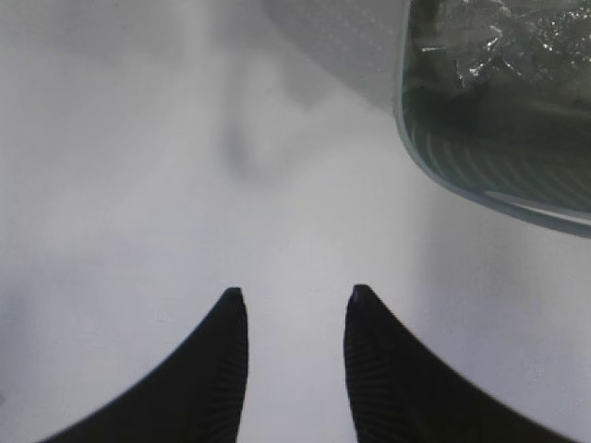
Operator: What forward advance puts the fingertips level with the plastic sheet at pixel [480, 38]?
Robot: 11.0 cm.
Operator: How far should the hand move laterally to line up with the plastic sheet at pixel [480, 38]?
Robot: 8.4 cm right.
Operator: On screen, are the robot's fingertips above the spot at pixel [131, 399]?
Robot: Yes.
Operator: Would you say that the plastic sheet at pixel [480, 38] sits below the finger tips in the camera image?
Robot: No.
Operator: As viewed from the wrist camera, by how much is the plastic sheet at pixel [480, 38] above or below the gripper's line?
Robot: 5.7 cm up.
